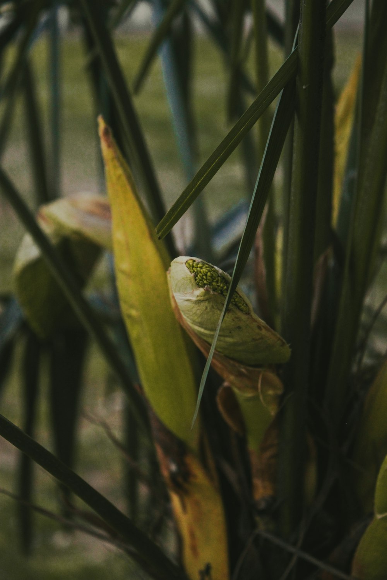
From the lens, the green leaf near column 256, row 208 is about sixty-eight centimetres away.
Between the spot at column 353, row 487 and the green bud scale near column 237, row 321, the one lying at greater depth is the spot at column 353, row 487.
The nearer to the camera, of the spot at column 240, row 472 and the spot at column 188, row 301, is the spot at column 188, row 301.
